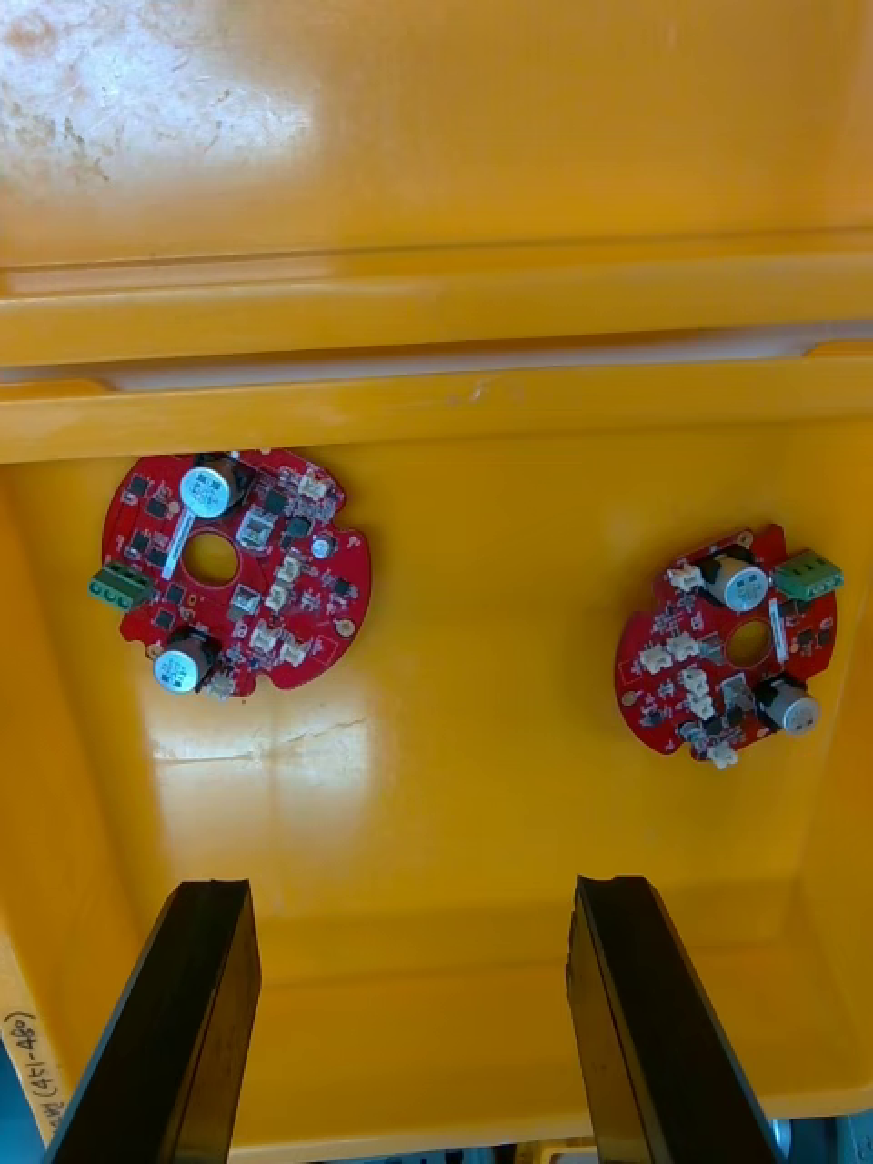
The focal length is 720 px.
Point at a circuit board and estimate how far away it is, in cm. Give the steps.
Location: (677, 673)
Edges: (645, 742), (793, 557)
Apparent size = sqrt((793 - 645)**2 + (742 - 557)**2) = 237 px
True size ~ 8.6 cm
Depth = focal length * true size / apparent size = 720 * 8.6 / 237 = 26.1 cm
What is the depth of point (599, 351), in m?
0.17
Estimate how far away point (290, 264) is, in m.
0.21
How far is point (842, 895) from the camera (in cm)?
29.5
